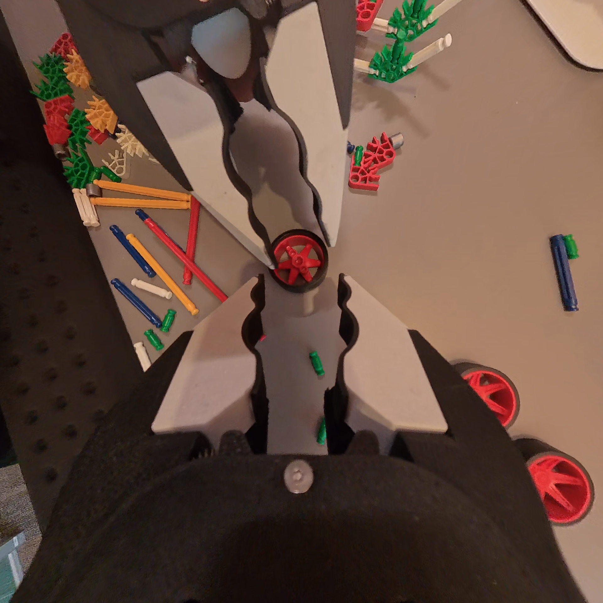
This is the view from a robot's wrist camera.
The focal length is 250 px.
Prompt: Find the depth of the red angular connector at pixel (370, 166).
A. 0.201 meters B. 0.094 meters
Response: A. 0.201 meters

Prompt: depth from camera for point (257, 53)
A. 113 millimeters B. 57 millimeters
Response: A. 113 millimeters

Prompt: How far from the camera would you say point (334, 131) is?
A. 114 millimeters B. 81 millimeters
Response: A. 114 millimeters

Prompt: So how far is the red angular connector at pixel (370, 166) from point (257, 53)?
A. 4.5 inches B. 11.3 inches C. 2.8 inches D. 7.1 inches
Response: A. 4.5 inches

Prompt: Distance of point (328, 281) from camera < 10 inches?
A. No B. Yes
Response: B. Yes

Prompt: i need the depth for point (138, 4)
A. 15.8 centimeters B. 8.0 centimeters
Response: B. 8.0 centimeters

